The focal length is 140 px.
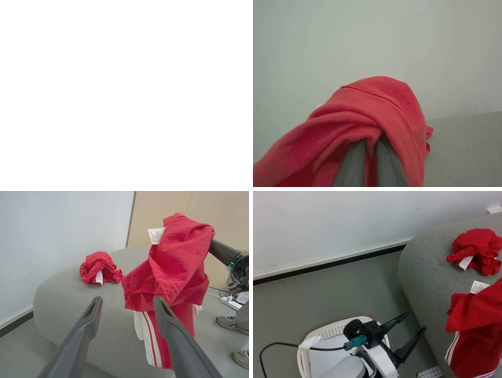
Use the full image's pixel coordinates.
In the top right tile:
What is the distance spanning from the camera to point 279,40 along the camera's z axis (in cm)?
60.7

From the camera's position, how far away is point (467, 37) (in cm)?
80.1

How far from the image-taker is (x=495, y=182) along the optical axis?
0.837 feet

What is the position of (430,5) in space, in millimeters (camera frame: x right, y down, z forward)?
(265, -444, 719)

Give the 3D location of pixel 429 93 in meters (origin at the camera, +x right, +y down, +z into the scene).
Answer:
(0.313, 0.001, 0.835)

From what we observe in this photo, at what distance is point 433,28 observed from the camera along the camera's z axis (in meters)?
0.749

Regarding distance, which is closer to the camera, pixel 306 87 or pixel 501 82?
pixel 306 87

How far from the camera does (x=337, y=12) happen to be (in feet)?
2.087

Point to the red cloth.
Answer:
(368, 115)

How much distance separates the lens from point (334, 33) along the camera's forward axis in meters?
0.652

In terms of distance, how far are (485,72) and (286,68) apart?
1.164 meters

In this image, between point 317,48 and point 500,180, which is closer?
point 500,180

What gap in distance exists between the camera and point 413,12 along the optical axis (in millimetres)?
711

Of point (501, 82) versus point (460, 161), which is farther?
point (501, 82)

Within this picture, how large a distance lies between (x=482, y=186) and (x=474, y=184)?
0.014m

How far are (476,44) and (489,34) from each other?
0.107 m

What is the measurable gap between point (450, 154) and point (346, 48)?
0.617 m

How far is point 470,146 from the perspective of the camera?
0.375m
